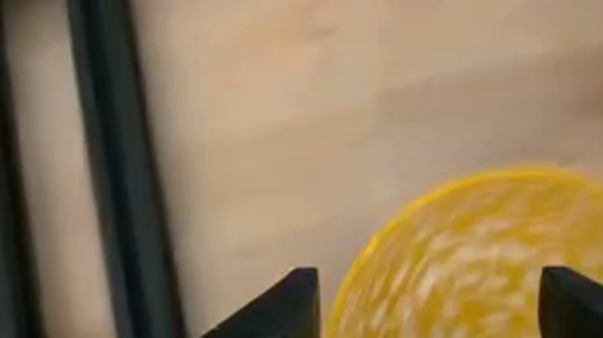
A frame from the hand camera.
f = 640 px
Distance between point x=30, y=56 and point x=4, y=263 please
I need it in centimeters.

8.6 centimeters

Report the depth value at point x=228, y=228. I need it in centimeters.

26.6 centimeters

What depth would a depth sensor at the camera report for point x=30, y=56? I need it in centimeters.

28.0 centimeters

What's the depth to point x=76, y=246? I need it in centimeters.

26.7 centimeters

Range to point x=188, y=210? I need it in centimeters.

26.8 centimeters

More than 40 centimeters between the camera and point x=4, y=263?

nope

